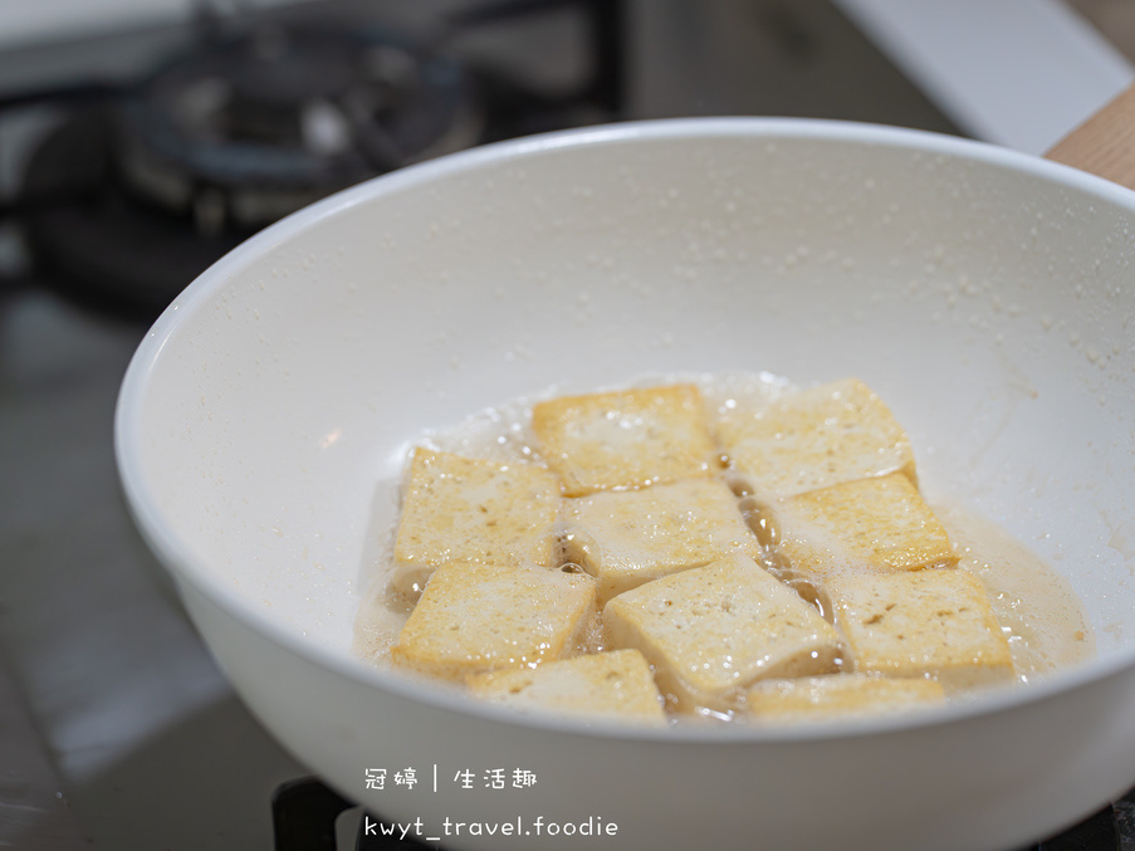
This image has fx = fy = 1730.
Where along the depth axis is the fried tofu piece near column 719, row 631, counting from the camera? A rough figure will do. 408 millimeters
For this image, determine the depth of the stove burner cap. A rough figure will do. 720 millimeters
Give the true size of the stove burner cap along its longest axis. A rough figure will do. 149 millimeters
